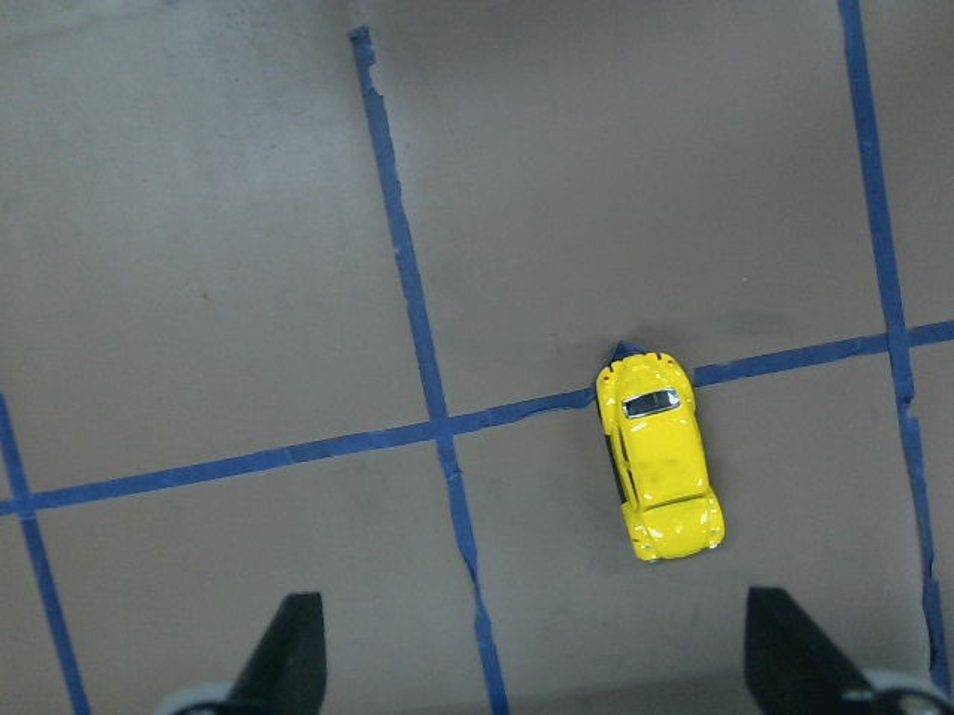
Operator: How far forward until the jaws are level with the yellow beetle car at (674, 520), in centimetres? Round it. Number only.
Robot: 18
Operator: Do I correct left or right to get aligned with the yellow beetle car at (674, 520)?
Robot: right
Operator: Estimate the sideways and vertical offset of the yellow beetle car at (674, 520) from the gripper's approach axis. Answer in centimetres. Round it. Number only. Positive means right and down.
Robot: [8, 4]
